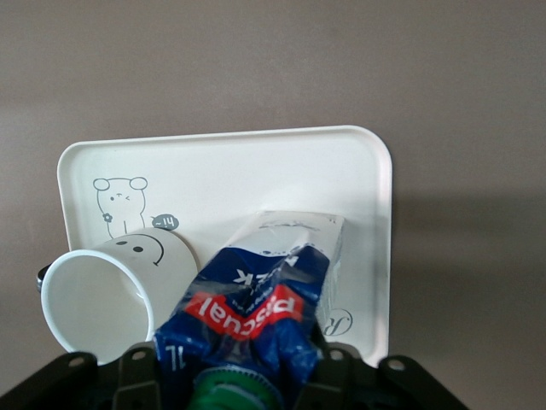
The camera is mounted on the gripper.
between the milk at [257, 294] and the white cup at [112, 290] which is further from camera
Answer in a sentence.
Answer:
Comparing how far the milk at [257, 294] and the white cup at [112, 290] are from the camera, the farther is the white cup.
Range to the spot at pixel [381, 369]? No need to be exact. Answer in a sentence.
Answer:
The camera sees the spot at pixel [381, 369] at a depth of 11 centimeters.
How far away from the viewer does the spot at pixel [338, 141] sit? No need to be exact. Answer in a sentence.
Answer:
From the viewpoint of this photo, the spot at pixel [338, 141] is 27 centimeters away.
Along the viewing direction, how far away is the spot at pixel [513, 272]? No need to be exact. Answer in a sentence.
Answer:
The z-distance from the camera to the spot at pixel [513, 272] is 26 centimeters.
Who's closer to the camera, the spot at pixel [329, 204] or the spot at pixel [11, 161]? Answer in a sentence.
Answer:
When the spot at pixel [329, 204] and the spot at pixel [11, 161] are compared by distance to the camera, the closer is the spot at pixel [329, 204].
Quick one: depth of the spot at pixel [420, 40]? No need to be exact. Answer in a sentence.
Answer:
The spot at pixel [420, 40] lies at roughly 24 centimeters from the camera.
